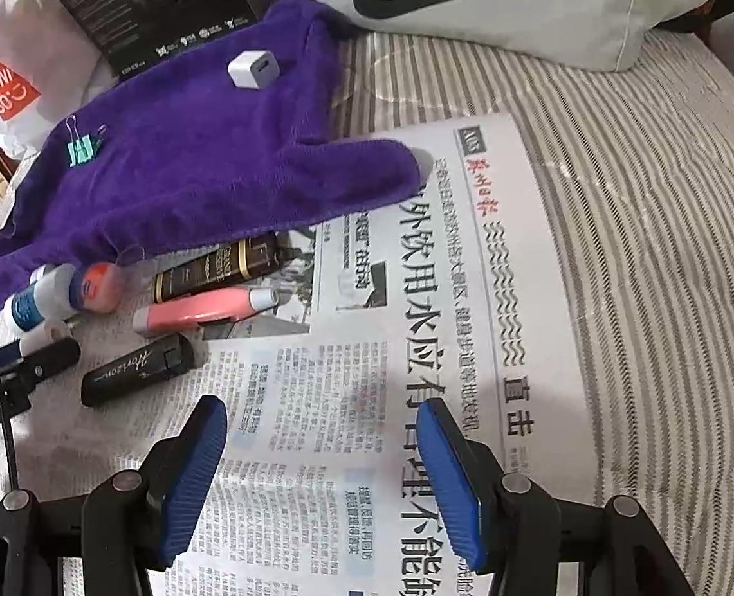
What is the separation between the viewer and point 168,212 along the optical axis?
0.196 metres

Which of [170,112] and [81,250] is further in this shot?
[170,112]

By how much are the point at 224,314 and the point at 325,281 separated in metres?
0.052

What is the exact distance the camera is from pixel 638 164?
180mm

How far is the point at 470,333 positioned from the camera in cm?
16.0

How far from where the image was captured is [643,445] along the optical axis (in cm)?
12.3

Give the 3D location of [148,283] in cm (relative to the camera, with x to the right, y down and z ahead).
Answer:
(-13.5, -1.0, 21.9)

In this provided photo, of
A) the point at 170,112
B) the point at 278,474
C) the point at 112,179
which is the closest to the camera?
the point at 278,474

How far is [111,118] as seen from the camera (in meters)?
0.328

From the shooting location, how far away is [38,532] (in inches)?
1.96

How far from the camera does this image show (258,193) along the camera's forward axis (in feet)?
0.608

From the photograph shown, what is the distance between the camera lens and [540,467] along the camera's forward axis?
12.6 cm

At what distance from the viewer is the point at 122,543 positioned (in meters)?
0.051

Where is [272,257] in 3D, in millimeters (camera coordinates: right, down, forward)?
(-47, -20, 193)

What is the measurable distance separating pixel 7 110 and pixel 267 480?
54.4cm

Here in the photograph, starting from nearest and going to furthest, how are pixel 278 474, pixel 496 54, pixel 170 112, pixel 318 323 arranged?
pixel 278 474, pixel 318 323, pixel 496 54, pixel 170 112

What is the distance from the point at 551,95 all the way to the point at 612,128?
0.151ft

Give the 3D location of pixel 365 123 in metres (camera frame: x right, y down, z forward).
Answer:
(0.001, -0.110, 0.235)

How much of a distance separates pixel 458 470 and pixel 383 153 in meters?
0.148

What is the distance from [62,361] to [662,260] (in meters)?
0.334

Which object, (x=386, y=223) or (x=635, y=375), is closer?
(x=635, y=375)

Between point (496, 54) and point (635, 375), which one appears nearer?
point (635, 375)

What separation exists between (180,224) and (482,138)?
0.567 ft
